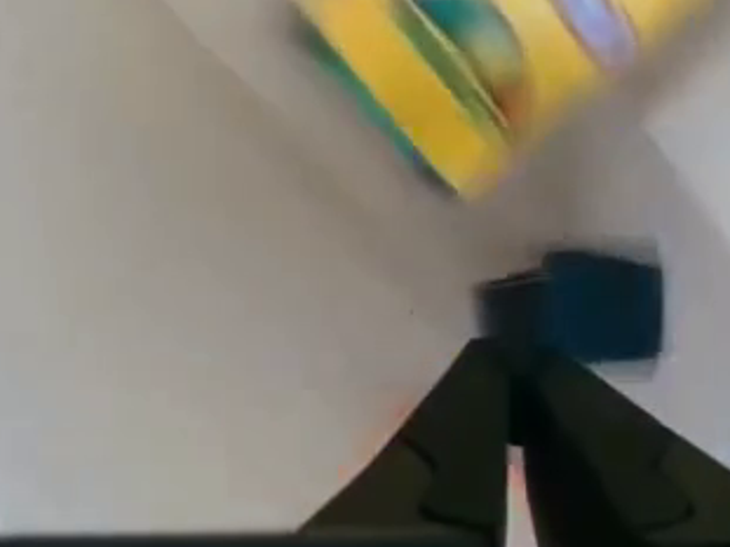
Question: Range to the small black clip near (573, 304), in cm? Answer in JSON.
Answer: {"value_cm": 13.1}

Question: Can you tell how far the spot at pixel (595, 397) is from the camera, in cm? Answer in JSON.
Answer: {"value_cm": 8.3}

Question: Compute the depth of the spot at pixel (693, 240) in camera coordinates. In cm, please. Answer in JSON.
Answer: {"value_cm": 13.8}

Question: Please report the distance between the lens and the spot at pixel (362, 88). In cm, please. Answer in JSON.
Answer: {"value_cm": 11.5}

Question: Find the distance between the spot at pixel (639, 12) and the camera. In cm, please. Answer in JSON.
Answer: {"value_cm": 11.0}

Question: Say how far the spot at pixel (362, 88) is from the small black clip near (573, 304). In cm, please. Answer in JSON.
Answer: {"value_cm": 5.2}

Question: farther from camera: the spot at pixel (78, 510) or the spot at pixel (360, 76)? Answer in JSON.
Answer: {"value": "spot at pixel (78, 510)"}

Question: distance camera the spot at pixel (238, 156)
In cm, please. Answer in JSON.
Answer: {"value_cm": 13.2}

